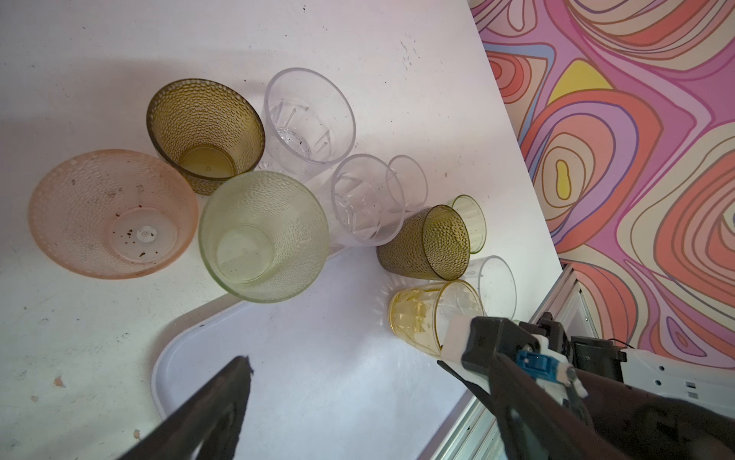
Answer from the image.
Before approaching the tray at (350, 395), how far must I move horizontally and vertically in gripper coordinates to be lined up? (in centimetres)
left 1.9 centimetres, down 20.0 centimetres

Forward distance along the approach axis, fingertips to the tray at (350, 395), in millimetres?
117 millimetres

